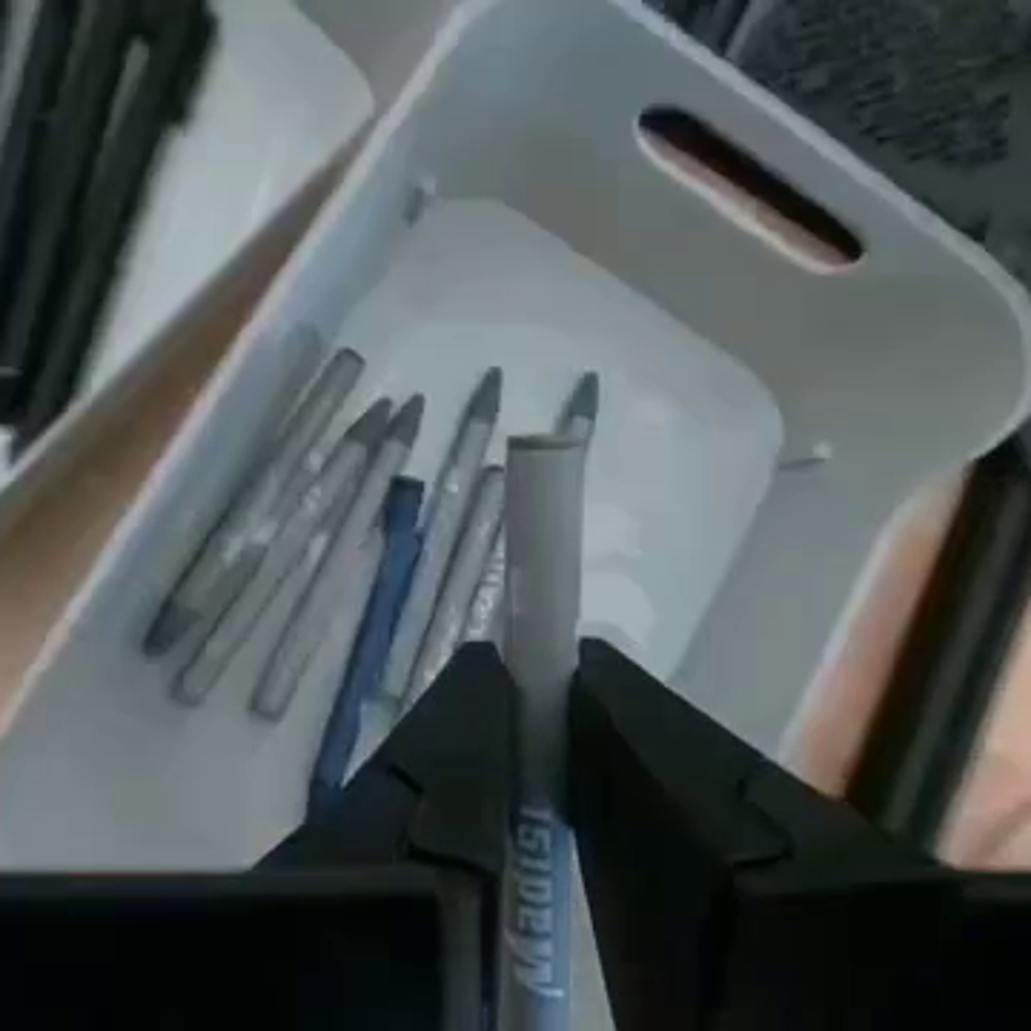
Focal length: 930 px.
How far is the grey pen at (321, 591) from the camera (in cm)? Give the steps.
Actual size: about 8.8 cm
Edge pixels: (263, 714), (415, 396)
Apparent size = sqrt((415 - 263)^2 + (714 - 396)^2) = 352 px
Distance from the camera = focal length * actual size / apparent size = 930 * 8.8 / 352 = 23.3 cm
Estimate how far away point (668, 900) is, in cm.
6.8
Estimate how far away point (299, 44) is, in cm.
23.4
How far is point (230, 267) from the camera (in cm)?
17.9
